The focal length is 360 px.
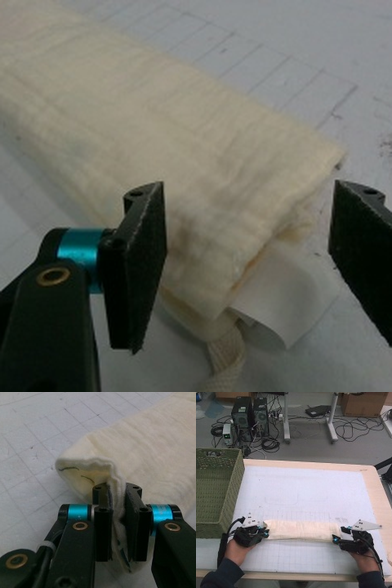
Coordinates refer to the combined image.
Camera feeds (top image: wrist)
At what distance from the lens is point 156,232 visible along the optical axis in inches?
3.53

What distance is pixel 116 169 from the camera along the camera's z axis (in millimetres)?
131

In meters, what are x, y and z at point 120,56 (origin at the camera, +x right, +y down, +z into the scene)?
(-0.037, -0.069, 0.177)

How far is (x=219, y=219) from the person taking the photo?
3.88 inches

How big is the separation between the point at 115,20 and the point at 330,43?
0.132 meters

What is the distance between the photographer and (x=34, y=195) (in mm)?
154

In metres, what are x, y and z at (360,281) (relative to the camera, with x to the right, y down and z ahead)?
(0.039, 0.020, 0.083)

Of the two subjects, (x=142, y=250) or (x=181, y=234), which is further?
(x=181, y=234)

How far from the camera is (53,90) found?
0.166m

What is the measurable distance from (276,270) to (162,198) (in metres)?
0.046

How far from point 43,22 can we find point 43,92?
5.9cm

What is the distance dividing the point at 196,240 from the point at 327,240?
55 mm

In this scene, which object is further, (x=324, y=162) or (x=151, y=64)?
(x=151, y=64)

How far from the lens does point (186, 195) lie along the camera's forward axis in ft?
0.368

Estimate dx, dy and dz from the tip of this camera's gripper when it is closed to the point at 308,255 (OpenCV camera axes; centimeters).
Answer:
(2.5, 1.4, 1.0)

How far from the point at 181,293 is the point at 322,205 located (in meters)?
0.064

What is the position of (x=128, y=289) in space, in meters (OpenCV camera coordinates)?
(-0.013, 0.018, 0.068)

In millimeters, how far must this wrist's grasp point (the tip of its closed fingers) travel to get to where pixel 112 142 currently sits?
61

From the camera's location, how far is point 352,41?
0.188 metres

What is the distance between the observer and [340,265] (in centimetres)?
9.3

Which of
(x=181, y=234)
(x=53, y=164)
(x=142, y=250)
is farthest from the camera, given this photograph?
(x=53, y=164)

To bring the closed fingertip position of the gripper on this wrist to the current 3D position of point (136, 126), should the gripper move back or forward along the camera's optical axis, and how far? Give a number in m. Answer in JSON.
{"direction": "forward", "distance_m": 0.031}

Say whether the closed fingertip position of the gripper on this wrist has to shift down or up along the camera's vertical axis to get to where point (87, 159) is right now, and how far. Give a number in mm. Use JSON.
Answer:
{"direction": "up", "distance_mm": 21}

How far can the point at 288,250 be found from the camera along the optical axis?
0.381ft

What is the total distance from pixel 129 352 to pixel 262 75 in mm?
141

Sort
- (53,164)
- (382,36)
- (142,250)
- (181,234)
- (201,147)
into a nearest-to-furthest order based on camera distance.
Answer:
(142,250) < (181,234) < (201,147) < (53,164) < (382,36)

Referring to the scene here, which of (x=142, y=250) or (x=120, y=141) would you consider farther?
(x=120, y=141)
